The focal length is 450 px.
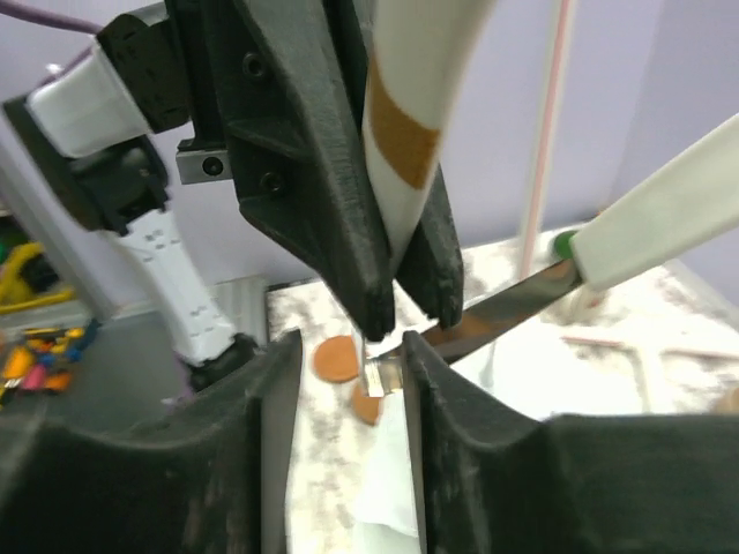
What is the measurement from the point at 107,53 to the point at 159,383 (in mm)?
588

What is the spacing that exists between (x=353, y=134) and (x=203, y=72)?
0.08m

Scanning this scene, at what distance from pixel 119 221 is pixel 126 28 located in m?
0.25

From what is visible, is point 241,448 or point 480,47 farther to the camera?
point 480,47

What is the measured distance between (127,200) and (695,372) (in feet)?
2.49

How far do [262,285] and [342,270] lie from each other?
2.681 ft

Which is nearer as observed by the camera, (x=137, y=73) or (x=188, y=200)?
(x=137, y=73)

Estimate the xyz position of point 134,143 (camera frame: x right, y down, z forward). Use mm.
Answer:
(-226, -130, 425)

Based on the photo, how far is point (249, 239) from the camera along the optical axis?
83.4 cm

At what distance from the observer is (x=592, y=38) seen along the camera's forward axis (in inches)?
28.67

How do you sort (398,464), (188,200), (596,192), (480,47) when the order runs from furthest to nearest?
(596,192) > (188,200) > (480,47) > (398,464)

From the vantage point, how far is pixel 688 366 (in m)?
0.65

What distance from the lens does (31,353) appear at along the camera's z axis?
763 millimetres

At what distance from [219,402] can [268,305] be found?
76.4cm

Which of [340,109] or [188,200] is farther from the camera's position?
[188,200]

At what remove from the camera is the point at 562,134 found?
0.83 meters

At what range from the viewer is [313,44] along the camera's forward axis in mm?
82

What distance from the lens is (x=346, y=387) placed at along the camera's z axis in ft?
2.23

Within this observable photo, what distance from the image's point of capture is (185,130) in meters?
0.68

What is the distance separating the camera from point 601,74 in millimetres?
772

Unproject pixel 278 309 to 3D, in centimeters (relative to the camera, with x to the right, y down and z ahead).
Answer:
(-17.1, 5.4, 82.2)

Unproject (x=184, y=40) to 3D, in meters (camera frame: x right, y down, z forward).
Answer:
(-0.054, -0.068, 0.127)

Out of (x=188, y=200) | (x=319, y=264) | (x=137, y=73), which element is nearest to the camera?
(x=319, y=264)
